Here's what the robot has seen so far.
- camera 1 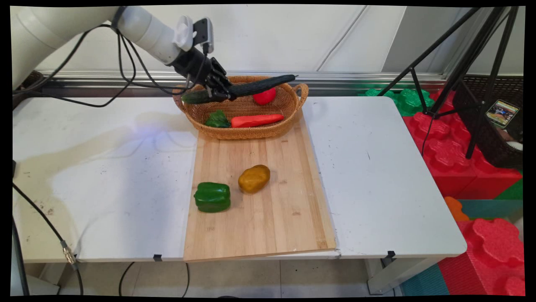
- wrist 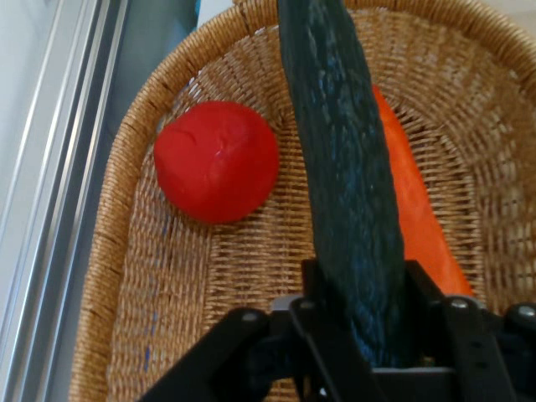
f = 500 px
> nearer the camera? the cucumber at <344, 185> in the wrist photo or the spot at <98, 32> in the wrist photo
The cucumber at <344, 185> in the wrist photo.
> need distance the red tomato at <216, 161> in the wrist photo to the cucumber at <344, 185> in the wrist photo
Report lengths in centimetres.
15.9 centimetres.
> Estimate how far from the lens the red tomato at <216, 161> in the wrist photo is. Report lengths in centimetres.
29.8 centimetres.
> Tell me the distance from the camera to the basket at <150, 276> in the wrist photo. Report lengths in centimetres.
32.8 centimetres.
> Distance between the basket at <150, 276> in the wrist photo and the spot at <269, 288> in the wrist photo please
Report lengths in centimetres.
7.8 centimetres.
